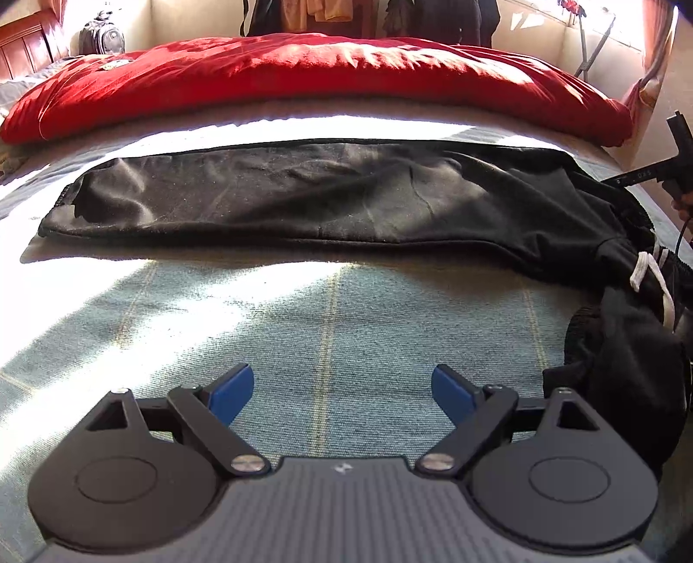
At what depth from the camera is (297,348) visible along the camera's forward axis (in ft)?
0.673

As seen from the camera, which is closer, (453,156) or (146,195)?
(146,195)

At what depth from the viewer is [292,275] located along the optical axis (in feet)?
0.806

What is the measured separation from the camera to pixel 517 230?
28.8cm

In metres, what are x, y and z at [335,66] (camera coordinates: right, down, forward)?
(-0.013, -0.423, 0.500)

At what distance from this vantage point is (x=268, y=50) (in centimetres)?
52.0

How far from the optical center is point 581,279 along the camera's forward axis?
23.1 centimetres

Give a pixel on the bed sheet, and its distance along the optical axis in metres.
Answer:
(328,312), 0.225 metres

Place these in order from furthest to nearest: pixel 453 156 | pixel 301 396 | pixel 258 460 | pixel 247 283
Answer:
1. pixel 453 156
2. pixel 247 283
3. pixel 301 396
4. pixel 258 460

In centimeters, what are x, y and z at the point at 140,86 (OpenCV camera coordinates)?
(-42.9, -43.7, 48.1)

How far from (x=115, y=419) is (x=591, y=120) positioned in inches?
38.93

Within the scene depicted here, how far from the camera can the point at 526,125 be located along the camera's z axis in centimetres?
56.0

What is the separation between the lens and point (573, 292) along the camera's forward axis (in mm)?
239

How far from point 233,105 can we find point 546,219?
57.0 centimetres

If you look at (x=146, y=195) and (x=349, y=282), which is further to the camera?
(x=146, y=195)

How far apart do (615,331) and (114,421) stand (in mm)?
249

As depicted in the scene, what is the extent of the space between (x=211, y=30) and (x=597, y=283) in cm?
246.6

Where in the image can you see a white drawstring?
[639,269]

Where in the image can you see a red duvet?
(302, 82)

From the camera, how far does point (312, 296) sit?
233 millimetres
